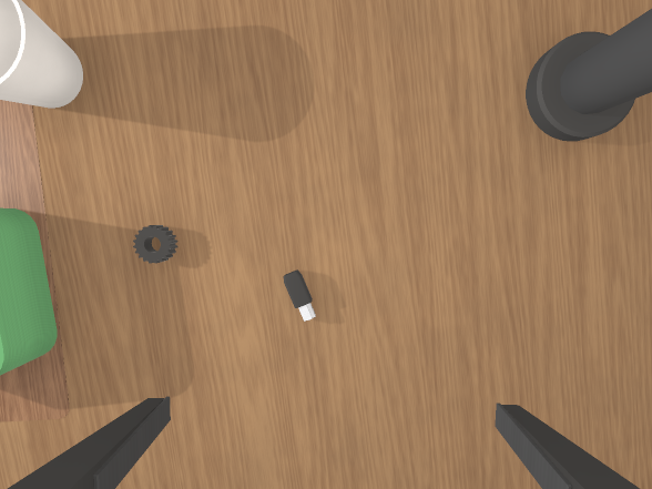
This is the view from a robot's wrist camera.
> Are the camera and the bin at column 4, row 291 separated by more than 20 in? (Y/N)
N.
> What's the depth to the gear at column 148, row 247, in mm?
Close to 338 mm.
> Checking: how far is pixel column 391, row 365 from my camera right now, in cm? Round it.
About 35 cm.
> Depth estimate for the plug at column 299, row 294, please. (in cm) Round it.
Its depth is about 33 cm.
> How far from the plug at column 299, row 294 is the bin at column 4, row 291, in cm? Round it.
About 25 cm, straight-line.
